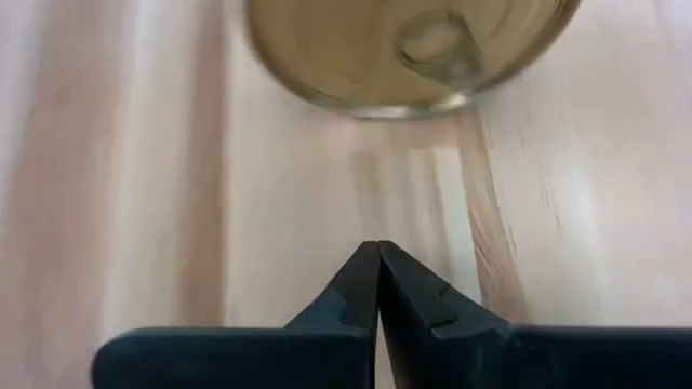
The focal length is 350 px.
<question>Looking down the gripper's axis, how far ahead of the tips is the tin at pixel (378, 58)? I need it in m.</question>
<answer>Roughly 0.049 m.</answer>
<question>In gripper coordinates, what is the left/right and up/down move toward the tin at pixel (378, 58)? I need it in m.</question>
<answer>Right 0.002 m / up 0.060 m.</answer>
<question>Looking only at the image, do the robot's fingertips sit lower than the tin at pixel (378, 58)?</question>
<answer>Yes.</answer>
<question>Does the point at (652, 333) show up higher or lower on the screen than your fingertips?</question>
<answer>Lower.</answer>
